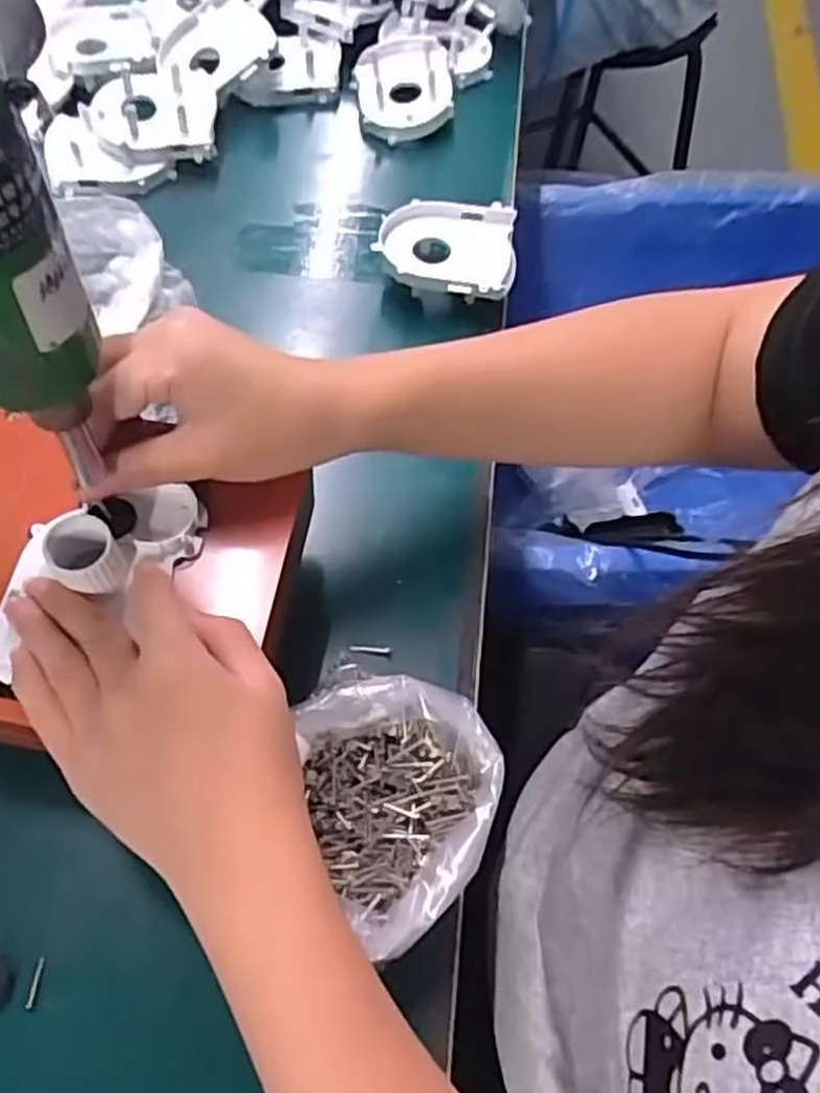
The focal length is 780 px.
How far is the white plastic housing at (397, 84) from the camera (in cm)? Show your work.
Opposite edges: (404, 35), (403, 145)
Real span ≈ 7.8 cm
Span in pixels = √((404 − 403)² + (145 − 35)²) = 110 px
Depth = focal length × real span / span in pixels = 780 × 7.8 / 110 = 55.3 cm
